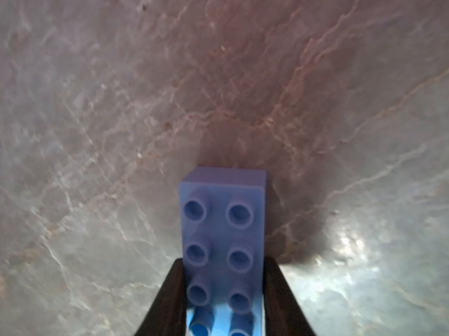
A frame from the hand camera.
**Gripper frame: the studs-up blue brick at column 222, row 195's up/down offset from the tool axis, in inches?**
1.5 up

